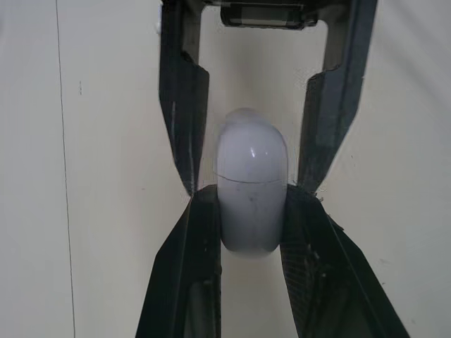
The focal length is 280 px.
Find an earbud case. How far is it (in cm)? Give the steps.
Position in the image: (251, 170)
Edge pixels: (217, 182), (287, 182)
Span in the image = 287 - 217 = 70 px
Real span ≈ 2.0 cm
Distance = focal length × real span / span in the image = 280 × 2.0 / 70 = 8.0 cm
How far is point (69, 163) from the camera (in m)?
0.258
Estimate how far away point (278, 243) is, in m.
0.082
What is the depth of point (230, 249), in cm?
8.3
